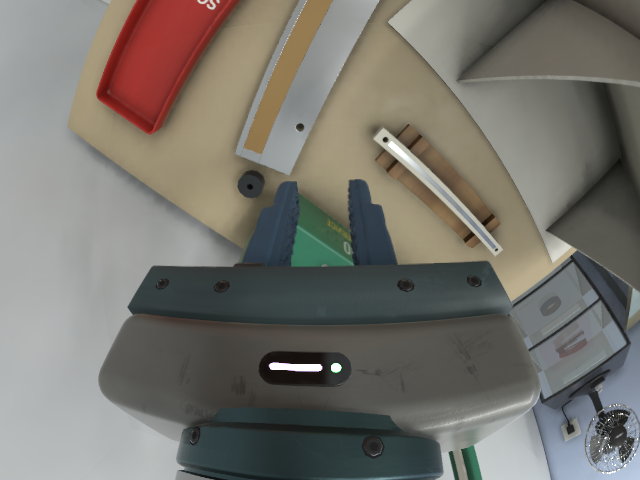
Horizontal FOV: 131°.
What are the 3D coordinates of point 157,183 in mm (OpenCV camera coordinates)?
(-192, -67, 286)

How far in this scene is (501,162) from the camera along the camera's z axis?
0.257m

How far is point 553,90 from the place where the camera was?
194 millimetres

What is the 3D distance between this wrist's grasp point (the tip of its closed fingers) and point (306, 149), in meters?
0.120

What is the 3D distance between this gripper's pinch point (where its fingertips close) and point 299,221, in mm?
90

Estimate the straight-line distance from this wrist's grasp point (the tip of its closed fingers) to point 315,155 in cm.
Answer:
12.0

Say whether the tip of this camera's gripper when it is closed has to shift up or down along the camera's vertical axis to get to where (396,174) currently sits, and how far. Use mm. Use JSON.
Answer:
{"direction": "up", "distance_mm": 38}

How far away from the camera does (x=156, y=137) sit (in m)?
0.252

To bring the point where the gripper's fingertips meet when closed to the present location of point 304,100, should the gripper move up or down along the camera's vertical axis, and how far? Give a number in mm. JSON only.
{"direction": "up", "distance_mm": 96}

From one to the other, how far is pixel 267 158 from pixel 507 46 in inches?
9.93

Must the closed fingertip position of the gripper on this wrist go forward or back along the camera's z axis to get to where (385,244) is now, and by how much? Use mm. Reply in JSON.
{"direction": "back", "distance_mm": 56}

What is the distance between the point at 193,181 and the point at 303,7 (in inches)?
8.32

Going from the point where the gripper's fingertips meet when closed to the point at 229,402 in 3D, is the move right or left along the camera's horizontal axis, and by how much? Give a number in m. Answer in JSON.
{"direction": "left", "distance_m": 0.020}

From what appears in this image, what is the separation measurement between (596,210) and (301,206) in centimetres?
38.7

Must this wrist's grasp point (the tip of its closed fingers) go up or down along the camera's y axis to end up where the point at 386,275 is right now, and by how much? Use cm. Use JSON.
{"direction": "down", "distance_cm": 3.6}

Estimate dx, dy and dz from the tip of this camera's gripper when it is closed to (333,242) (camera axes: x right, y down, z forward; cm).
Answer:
(1.1, 2.9, 10.5)

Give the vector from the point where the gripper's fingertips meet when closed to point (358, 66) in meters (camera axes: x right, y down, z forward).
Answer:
(0.032, -0.127, 0.050)

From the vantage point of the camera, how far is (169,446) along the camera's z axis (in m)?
0.158

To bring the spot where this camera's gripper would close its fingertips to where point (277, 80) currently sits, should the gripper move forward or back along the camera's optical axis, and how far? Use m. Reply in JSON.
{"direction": "forward", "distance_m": 0.051}

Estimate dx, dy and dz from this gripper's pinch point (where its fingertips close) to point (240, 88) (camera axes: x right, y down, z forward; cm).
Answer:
(-7.6, -11.4, 6.4)
